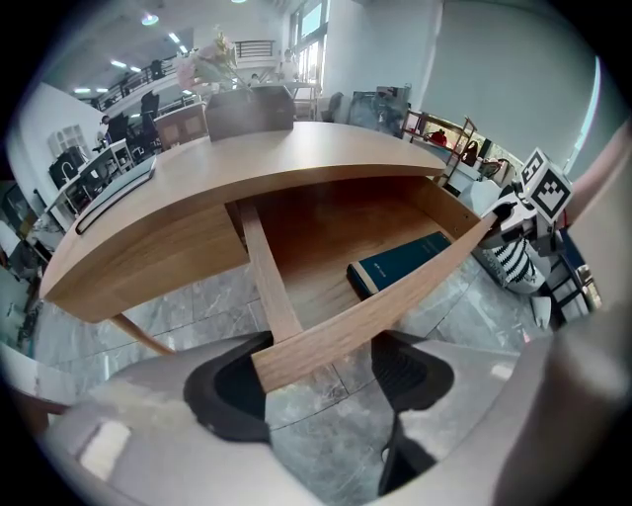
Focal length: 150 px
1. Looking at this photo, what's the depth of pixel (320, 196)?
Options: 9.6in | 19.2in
9.6in
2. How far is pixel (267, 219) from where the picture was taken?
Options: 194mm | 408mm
194mm
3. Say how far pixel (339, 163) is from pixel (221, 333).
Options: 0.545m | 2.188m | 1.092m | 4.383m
0.545m
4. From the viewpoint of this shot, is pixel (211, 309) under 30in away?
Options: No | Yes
Yes
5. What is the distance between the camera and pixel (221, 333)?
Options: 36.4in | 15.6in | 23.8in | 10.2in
15.6in
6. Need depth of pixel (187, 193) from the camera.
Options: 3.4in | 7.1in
3.4in
